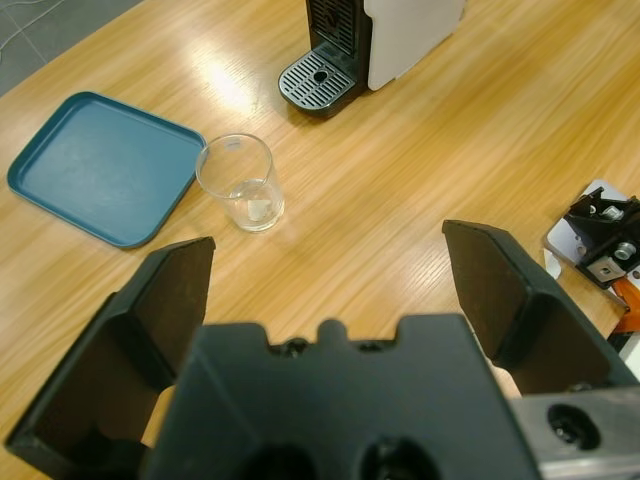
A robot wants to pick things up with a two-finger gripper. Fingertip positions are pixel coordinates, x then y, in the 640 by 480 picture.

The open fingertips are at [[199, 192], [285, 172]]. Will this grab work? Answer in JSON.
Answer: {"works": true}

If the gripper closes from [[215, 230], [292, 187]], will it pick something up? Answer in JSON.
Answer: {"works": false, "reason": "slips"}

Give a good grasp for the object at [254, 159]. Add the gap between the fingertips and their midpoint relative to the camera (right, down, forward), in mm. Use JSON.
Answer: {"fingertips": [[202, 200], [281, 160]], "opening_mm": 90, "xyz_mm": [-86, -81, 304]}

